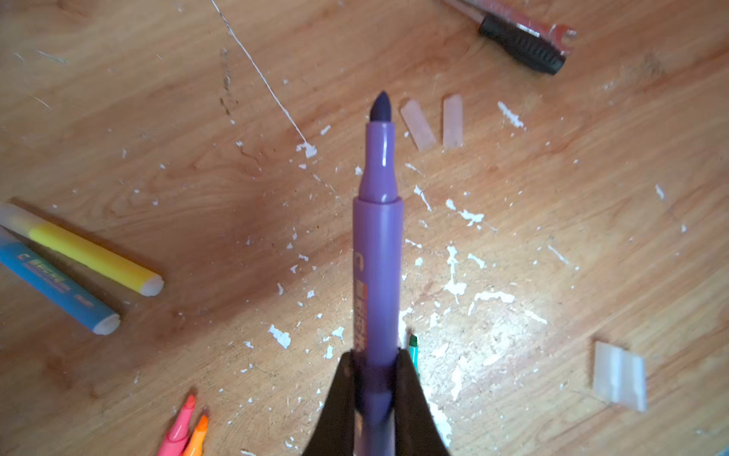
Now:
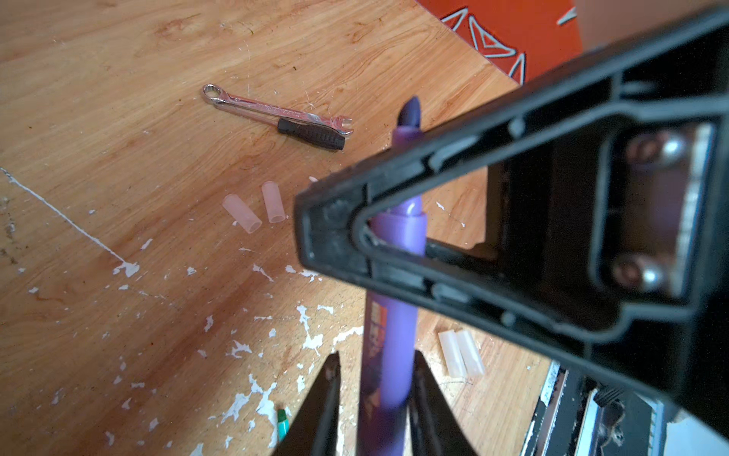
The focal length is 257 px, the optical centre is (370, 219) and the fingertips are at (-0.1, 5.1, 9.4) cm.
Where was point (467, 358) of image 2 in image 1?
[625, 385]
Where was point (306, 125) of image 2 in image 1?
[518, 31]
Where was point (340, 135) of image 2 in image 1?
[558, 54]
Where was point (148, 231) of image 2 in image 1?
[328, 118]
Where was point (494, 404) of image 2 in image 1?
[633, 443]
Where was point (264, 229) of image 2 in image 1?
[434, 151]
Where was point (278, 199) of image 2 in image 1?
[459, 121]
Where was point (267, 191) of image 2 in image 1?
[449, 107]
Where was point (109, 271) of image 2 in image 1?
[293, 147]
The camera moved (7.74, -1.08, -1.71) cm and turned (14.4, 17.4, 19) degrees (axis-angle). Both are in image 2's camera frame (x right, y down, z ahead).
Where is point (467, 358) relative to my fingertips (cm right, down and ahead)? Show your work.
In image 1: (625, 385)
Lens distortion: small
With the camera's turn undone = (625, 385) rotated by (-14.4, -17.4, -19) degrees = (569, 356)
Shift in x = 569 - 467 = 102 px
Pixels from centre = 569 - 370 = 199 px
Depth = (focal length × move right - pixels from centre × move ahead) / shift = (257 × 7.74 - 199 × (-1.71)) / 102 = (1989.18 - (-340.29)) / 102 = 2329.47 / 102 = 22.8 cm
Right of the camera ≈ 8.6 cm
Down from the camera ≈ 11.6 cm
From the fingertips = (right, down, depth) - fingertips = (8.6, 11.6, 22.8) - (-0.1, 5.1, 9.4) = (8.7, 6.5, 13.4) cm
Between the fingers? no
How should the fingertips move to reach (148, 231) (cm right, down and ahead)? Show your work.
In image 1: (328, 118)
Lens distortion: small
With the camera's turn undone = (328, 118) rotated by (-14.4, -17.4, -19) degrees = (224, 212)
Shift in x = 224 - 148 = 76 px
Pixels from centre = 224 - 370 = -146 px
Depth = (focal length × move right - pixels from centre × move ahead) / shift = (257 × 7.74 - (-146) × (-1.71)) / 76 = (1989.18 - 249.66) / 76 = 1739.52 / 76 = 22.9 cm
Right of the camera ≈ -20.0 cm
Down from the camera ≈ 1.1 cm
From the fingertips = (right, down, depth) - fingertips = (-20.0, 1.1, 22.9) - (-0.1, 5.1, 9.4) = (-19.9, -4.0, 13.5) cm
Between the fingers? no
